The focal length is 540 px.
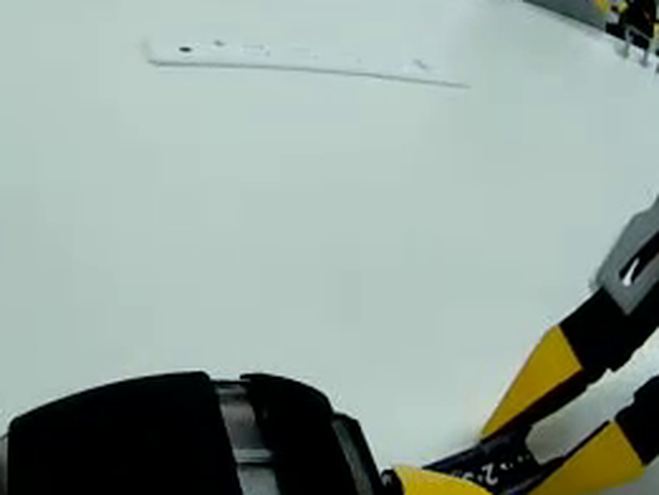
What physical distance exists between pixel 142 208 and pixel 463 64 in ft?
1.491

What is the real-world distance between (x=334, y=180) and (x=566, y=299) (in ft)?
0.508

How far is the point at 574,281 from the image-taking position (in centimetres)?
30.7

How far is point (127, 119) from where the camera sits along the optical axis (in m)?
0.303

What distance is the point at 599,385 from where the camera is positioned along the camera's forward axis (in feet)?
0.806

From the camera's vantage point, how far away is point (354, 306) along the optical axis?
23.7 centimetres

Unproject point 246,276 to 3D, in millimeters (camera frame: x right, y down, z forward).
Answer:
(-36, 13, 232)

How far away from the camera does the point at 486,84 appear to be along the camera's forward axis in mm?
540

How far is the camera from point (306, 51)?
46.5 centimetres

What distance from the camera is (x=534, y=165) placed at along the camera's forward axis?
1.370 feet

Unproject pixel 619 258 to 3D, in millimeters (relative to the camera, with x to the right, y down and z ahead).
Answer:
(113, 5, 184)

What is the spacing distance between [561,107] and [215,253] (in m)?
0.500

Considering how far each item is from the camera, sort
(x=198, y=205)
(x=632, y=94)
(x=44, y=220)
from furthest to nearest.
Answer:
(x=632, y=94) → (x=198, y=205) → (x=44, y=220)

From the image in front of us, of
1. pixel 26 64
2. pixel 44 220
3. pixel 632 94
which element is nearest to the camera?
pixel 44 220

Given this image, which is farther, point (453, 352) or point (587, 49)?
point (587, 49)

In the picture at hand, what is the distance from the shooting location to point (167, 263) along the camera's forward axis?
0.224 meters

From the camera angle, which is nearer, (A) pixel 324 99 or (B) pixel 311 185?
(B) pixel 311 185

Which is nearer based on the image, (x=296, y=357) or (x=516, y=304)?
(x=296, y=357)

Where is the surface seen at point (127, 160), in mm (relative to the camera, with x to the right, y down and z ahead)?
(-108, -48, 271)

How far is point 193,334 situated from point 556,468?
0.485 feet

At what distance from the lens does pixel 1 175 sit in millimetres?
235

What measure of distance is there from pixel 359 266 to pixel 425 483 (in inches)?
6.27
